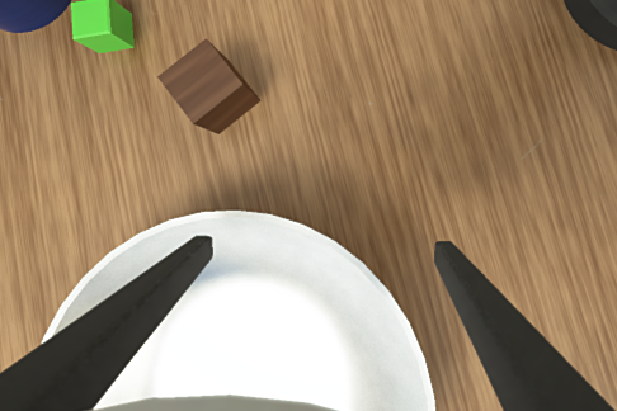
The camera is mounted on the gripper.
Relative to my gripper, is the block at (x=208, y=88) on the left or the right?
left

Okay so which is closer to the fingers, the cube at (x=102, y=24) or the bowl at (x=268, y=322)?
the bowl

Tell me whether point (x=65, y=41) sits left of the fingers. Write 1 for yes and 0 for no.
1

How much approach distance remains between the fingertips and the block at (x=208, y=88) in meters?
0.038m

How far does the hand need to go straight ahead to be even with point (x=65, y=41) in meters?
0.084m

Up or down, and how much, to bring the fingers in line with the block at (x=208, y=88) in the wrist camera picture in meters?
0.067m up

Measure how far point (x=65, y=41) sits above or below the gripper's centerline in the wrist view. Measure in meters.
0.096m up

